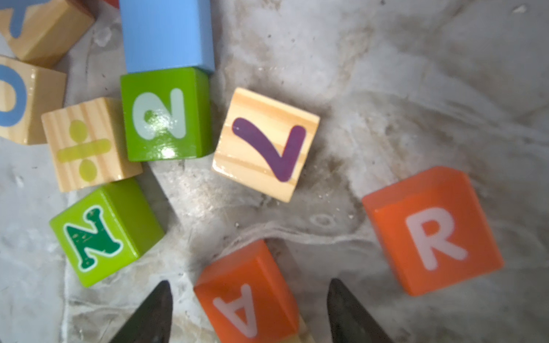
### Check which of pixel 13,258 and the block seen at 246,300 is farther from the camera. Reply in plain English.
In this photo, of pixel 13,258 and the block seen at 246,300, the more distant one is pixel 13,258.

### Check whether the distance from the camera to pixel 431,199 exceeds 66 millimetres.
yep

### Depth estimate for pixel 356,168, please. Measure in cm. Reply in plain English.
The camera sees pixel 356,168 at a depth of 9.7 centimetres.

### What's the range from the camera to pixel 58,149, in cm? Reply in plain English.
In camera coordinates, pixel 58,149 has a depth of 8.8 centimetres.

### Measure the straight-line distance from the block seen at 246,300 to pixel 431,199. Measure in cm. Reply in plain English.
The block seen at 246,300 and pixel 431,199 sit about 6.9 centimetres from each other.

